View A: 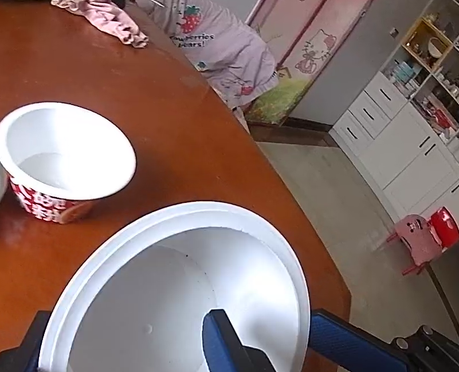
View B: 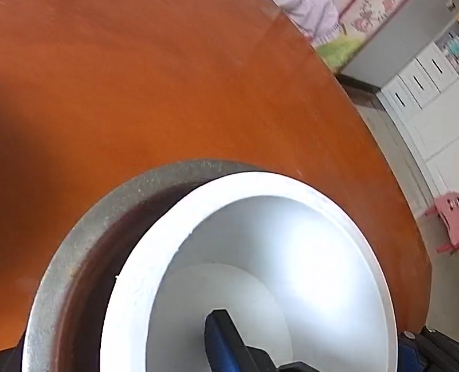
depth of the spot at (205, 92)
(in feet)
0.9
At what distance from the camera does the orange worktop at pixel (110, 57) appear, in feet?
0.8
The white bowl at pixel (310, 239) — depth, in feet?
0.4
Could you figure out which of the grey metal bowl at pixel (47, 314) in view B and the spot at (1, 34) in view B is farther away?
spot at (1, 34) in view B
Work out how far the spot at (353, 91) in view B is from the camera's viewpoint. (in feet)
9.0
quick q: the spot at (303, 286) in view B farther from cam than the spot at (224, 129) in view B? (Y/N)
N
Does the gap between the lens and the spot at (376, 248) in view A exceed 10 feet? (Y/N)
N
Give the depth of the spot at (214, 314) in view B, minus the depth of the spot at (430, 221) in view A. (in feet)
-7.8
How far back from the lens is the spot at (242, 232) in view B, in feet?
0.4
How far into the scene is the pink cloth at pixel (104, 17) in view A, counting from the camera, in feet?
1.8
